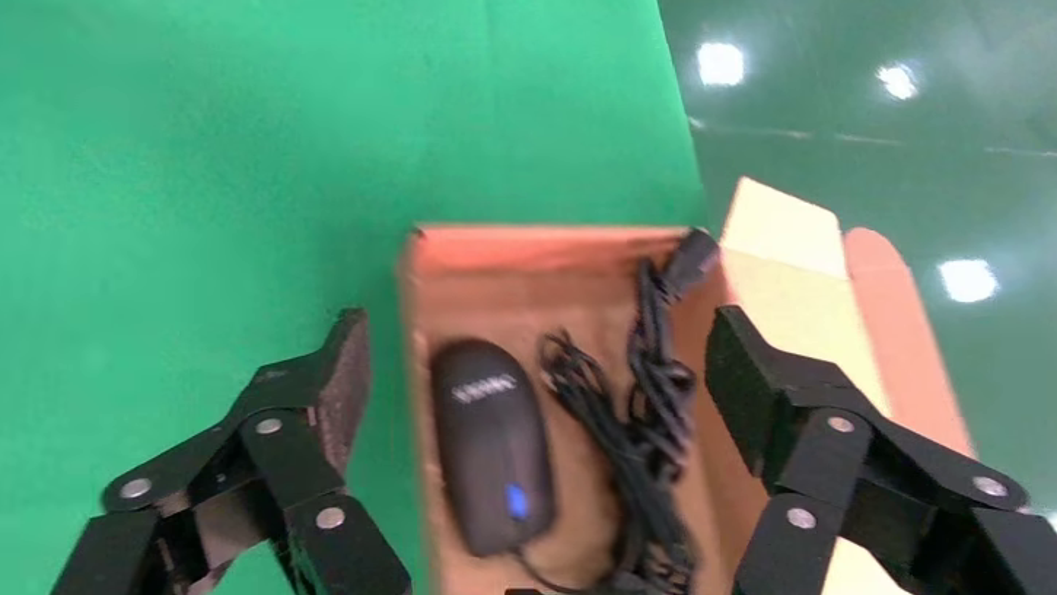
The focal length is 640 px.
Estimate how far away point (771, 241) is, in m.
0.445
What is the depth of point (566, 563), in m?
0.313
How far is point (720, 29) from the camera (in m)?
0.525
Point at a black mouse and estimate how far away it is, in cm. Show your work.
Position in the image: (487, 413)
Endpoints: (475, 339), (510, 550)
Size in the image = √((510 - 475)² + (550 - 339)²) = 214 px
True size ≈ 10.0 cm
Depth = focal length · true size / size in the image = 640 · 10.0 / 214 = 29.9 cm
